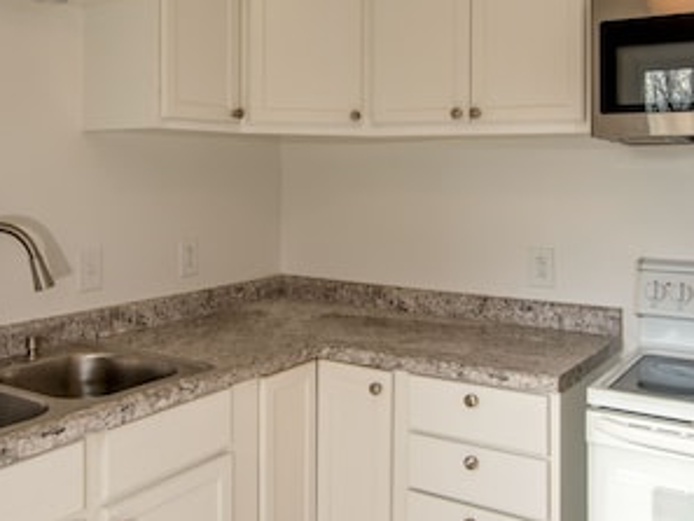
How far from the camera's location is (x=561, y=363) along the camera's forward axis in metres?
2.00

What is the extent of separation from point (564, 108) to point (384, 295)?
3.31 feet

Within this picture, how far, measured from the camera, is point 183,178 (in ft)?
8.62

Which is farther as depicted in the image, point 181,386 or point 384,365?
point 384,365

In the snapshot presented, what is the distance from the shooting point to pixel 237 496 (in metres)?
2.00

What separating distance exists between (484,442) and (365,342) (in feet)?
1.56

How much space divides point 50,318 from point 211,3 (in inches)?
39.8

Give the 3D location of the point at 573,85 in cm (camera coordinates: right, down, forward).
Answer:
(62, -48, 209)

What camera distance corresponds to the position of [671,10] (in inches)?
72.6

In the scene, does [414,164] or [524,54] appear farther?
[414,164]

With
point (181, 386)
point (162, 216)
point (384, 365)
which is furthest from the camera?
point (162, 216)

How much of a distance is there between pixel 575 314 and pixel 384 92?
91 centimetres

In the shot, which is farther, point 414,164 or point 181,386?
point 414,164

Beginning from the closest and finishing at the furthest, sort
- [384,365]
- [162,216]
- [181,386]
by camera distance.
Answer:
1. [181,386]
2. [384,365]
3. [162,216]

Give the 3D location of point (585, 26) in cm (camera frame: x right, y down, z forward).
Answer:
(64, -63, 206)

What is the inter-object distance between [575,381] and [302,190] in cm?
140

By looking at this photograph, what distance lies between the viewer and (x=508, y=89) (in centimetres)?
219

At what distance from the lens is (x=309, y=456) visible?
2.26m

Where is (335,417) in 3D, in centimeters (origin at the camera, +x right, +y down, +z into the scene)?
(-3, 45, 225)

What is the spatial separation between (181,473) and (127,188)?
3.22ft

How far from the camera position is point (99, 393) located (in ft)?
6.98

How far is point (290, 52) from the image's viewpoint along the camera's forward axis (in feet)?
7.85

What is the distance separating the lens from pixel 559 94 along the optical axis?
2110 millimetres
